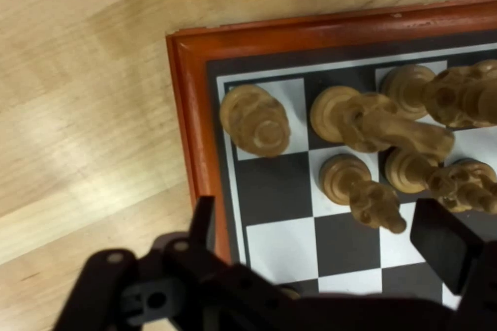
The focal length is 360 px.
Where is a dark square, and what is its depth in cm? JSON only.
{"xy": [348, 240], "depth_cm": 22.0}
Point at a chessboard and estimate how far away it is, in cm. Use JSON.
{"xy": [299, 240], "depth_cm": 21.8}
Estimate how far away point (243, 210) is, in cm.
21.0
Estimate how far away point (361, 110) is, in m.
0.144
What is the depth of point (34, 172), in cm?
21.6
